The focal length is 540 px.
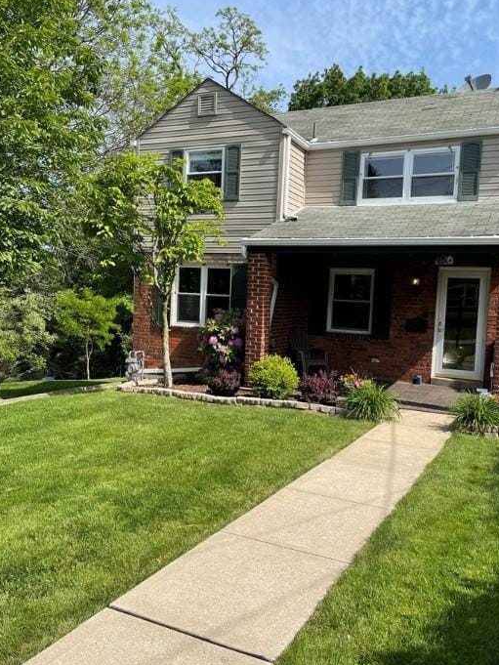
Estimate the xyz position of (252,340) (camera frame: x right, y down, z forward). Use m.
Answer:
(0.05, 0.14, 9.93)

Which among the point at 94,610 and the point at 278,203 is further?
the point at 278,203

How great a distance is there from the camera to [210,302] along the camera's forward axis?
41.2 feet

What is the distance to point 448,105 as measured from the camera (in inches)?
479

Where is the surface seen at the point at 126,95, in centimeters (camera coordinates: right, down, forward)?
(-471, -909, 2054)

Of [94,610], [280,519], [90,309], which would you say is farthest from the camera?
[90,309]

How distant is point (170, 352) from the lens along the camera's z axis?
12.9 meters

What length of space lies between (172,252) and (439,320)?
5.37 meters

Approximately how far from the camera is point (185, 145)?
12.6 m

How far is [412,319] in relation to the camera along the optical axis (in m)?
10.8

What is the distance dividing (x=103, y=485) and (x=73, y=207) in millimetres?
12729

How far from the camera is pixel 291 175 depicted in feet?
38.2

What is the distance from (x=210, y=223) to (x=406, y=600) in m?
8.84

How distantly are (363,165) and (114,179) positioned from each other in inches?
209

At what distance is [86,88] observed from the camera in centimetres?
1122

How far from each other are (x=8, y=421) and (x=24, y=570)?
4.56m

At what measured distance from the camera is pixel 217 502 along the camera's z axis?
463cm

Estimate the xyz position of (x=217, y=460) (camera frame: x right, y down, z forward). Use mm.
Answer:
(-343, 1362, 5767)

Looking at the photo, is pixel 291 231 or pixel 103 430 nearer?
pixel 103 430

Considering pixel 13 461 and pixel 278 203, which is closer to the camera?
pixel 13 461

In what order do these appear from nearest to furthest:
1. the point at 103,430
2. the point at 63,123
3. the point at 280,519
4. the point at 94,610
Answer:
the point at 94,610 < the point at 280,519 < the point at 103,430 < the point at 63,123

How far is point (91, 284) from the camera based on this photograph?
2010 cm

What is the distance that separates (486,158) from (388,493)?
798cm
